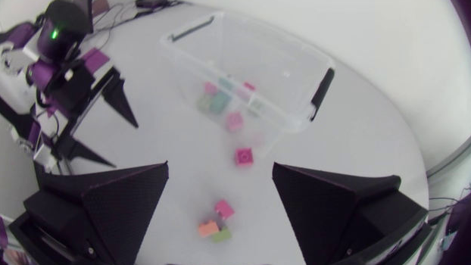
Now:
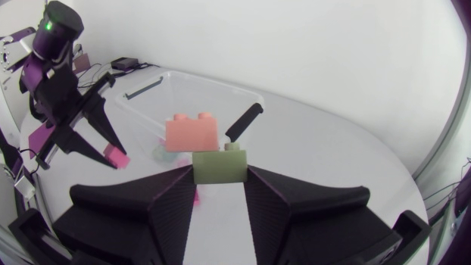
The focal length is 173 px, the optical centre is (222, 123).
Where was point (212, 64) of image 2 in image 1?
[255, 7]
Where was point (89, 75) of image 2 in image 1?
[110, 17]
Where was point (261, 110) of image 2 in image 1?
[333, 77]
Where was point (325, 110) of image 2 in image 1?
[366, 80]
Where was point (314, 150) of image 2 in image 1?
[356, 120]
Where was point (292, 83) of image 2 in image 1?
[340, 44]
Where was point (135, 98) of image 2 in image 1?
[182, 40]
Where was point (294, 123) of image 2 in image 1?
[339, 86]
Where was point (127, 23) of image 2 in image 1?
out of view
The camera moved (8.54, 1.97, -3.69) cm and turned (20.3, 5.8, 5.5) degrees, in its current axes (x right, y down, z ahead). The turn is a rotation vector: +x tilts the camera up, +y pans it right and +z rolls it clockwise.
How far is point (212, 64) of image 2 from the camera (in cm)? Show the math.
In image 1: (255, 7)
Lens distortion: too large to triangulate
Depth by eye ≈ 83.0 cm
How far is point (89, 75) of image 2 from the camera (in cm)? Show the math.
In image 1: (110, 17)
Lens distortion: too large to triangulate
Depth by eye ≈ 102.0 cm
